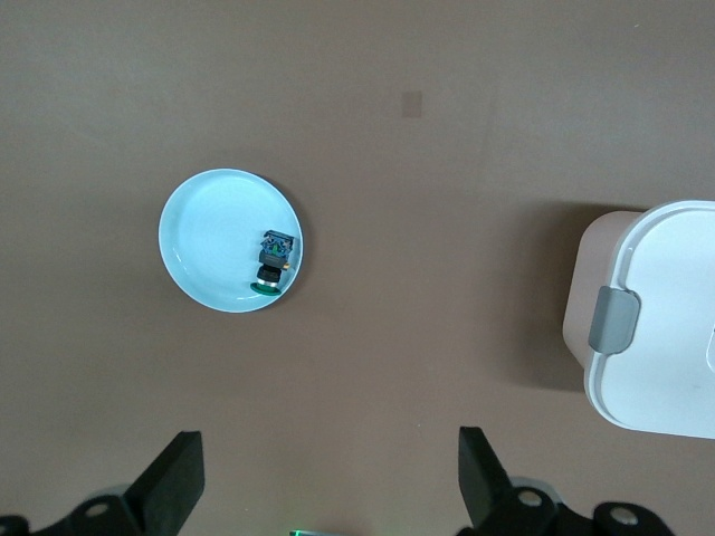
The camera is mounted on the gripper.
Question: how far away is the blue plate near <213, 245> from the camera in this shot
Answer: 56.2 cm.

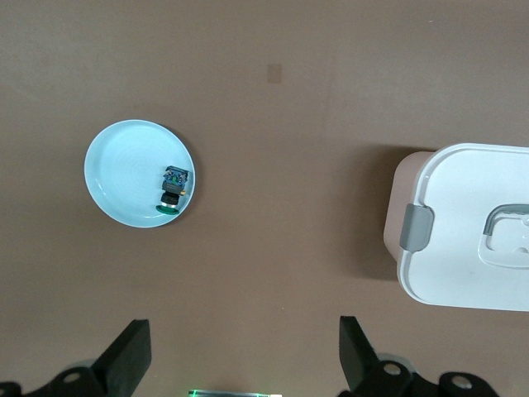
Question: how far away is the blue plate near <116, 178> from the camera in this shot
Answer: 55.1 cm.

